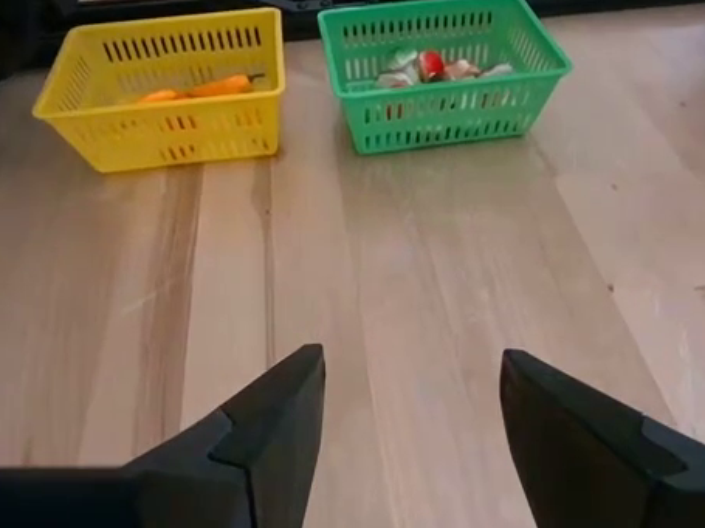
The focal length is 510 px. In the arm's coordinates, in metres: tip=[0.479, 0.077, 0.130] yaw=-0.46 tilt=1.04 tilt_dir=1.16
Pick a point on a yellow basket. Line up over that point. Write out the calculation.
Yellow basket: pixel (127, 59)
Spot straight below the gripper: (423, 520)
Offset right in the image ≈ -0.203 m
Offset up in the image ≈ 0.313 m
Image right, in the arm's axes = (cos(yaw), sin(yaw)) = (cos(-0.46), sin(-0.46)) = (0.896, -0.444)
Image up, in the arm's axes = (-sin(yaw), cos(yaw)) = (0.444, 0.896)
Move = offset right × image right + offset up × image up = -0.203 × (0.896, -0.444) + 0.313 × (0.444, 0.896) = (-0.043, 0.371) m
Goal = tip + move = (0.479, 0.077) + (-0.043, 0.371) = (0.436, 0.448) m
Distance to move = √((-0.043)² + 0.371²) = 0.373 m
Already lined up (within 0.02 m)? 0.373 ≥ 0.02, so no
